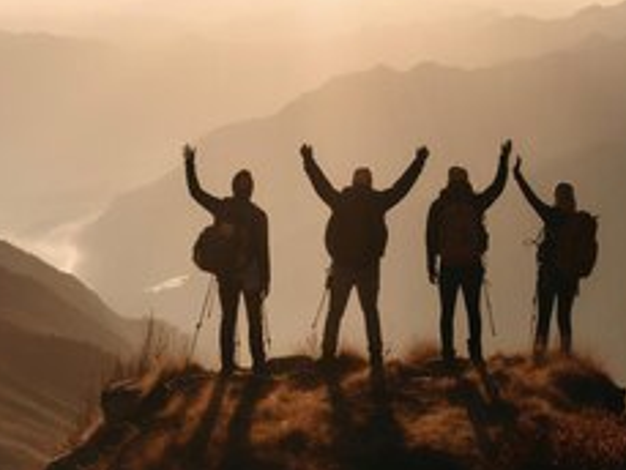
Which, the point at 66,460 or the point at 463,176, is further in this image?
the point at 463,176

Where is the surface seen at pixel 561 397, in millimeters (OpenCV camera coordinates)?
(3560, 2365, 18687)

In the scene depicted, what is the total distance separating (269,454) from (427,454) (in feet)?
6.62

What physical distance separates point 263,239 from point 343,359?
2585mm

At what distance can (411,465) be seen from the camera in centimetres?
1578

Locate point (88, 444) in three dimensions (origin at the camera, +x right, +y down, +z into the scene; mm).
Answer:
(-3243, 3051, 17613)

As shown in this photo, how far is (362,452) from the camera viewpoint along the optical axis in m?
16.2

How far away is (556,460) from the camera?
14058 millimetres

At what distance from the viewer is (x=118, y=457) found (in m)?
16.8

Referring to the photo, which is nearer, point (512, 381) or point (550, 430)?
point (550, 430)

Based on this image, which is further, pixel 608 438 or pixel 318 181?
pixel 318 181

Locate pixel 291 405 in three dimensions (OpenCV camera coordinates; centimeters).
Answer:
(-34, 252, 1830)

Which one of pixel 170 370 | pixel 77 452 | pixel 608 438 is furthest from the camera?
pixel 170 370

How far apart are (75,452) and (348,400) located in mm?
4113

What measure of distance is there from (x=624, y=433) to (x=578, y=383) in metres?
4.66

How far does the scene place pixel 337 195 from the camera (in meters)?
20.6

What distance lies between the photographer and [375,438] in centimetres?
1665

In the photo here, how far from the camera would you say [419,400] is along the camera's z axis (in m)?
18.6

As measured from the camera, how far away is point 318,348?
76.9 ft

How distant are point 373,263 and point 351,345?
1.96 metres

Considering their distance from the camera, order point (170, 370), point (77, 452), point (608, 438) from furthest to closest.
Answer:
point (170, 370) > point (77, 452) > point (608, 438)

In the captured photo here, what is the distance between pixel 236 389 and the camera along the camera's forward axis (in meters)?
19.5

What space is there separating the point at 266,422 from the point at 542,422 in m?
3.71
